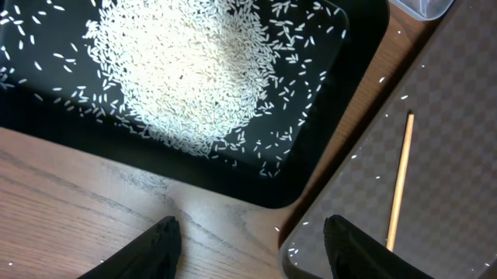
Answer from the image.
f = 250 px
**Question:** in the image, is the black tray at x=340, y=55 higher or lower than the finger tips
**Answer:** higher

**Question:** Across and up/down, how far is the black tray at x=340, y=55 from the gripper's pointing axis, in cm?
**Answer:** right 8.0 cm / up 4.2 cm

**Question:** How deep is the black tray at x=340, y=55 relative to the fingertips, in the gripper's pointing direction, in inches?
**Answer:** approx. 6.4 in

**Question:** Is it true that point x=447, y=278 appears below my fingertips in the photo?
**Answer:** yes

